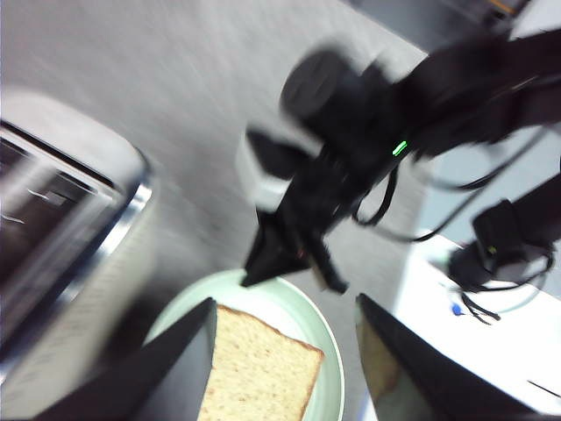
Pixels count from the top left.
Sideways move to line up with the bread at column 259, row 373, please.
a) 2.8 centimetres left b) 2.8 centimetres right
a

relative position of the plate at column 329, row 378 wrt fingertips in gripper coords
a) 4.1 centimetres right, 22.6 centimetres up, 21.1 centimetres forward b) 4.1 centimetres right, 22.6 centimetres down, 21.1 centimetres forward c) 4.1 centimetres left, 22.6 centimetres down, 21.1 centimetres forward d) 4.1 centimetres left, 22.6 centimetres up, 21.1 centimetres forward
b

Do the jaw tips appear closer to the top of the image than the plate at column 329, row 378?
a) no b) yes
b

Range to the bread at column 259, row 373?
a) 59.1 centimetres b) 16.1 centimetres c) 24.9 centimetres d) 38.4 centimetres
d

